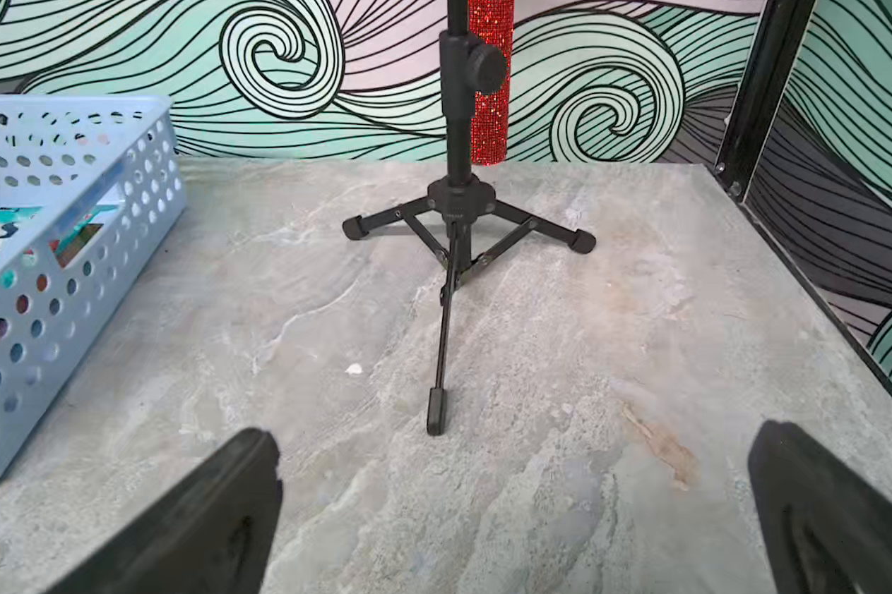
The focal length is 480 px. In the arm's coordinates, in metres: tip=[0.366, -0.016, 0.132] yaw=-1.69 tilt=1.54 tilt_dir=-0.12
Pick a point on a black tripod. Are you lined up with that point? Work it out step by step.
Black tripod: at (457, 118)
Spot straight below the gripper: below the image
Offset right in the image ≈ -0.031 m
Offset up in the image ≈ 0.234 m
Image right, in the arm's axes = (cos(yaw), sin(yaw)) = (cos(-1.69), sin(-1.69)) = (-0.119, -0.993)
Image up, in the arm's axes = (-sin(yaw), cos(yaw)) = (0.993, -0.119)
Move = offset right × image right + offset up × image up = -0.031 × (-0.119, -0.993) + 0.234 × (0.993, -0.119) = (0.236, 0.003) m
New position = tip + move = (0.366, -0.016) + (0.236, 0.003) = (0.602, -0.013) m
Length of the move = √(0.236² + 0.003²) = 0.236 m
Lined up (within 0.02 m)? 0.236 ≥ 0.02, so no
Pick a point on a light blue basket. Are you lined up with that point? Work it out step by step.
Light blue basket: at (40, 323)
Spot straight below the gripper: below the image
Offset right in the image ≈ -0.244 m
Offset up in the image ≈ 0.141 m
Image right, in the arm's axes = (cos(yaw), sin(yaw)) = (cos(-1.69), sin(-1.69)) = (-0.119, -0.993)
Image up, in the arm's axes = (-sin(yaw), cos(yaw)) = (0.993, -0.119)
Move = offset right × image right + offset up × image up = -0.244 × (-0.119, -0.993) + 0.141 × (0.993, -0.119) = (0.169, 0.226) m
New position = tip + move = (0.366, -0.016) + (0.169, 0.226) = (0.535, 0.210) m
Length of the move = √(0.169² + 0.226²) = 0.282 m
Lined up (within 0.02 m)? 0.282 ≥ 0.02, so no
